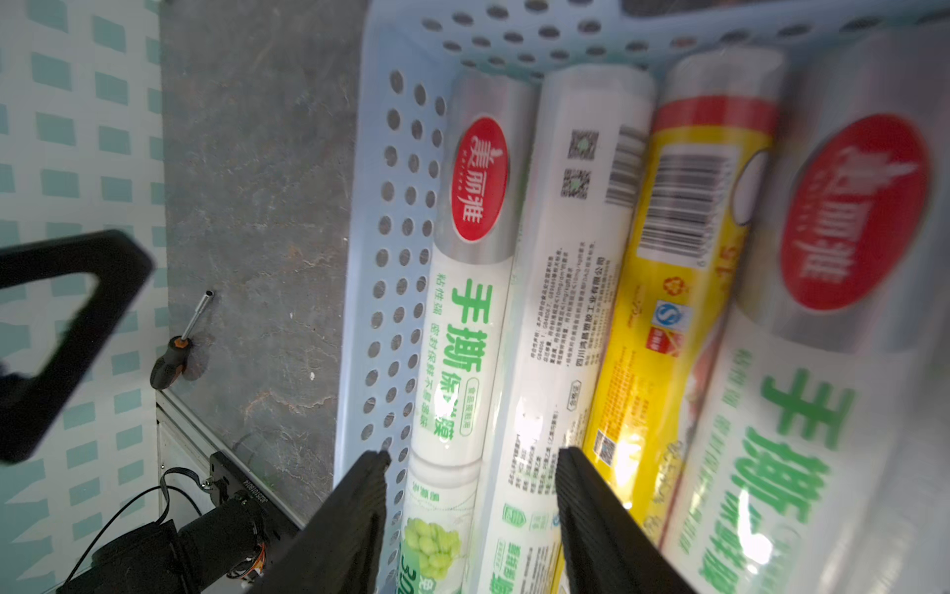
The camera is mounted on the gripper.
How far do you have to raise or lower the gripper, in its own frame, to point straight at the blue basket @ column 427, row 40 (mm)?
It's 114 mm up.
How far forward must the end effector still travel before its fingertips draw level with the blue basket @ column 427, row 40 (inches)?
4.7 in along the approach axis.
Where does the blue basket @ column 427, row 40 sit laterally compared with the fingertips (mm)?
20 mm to the left, more or less.
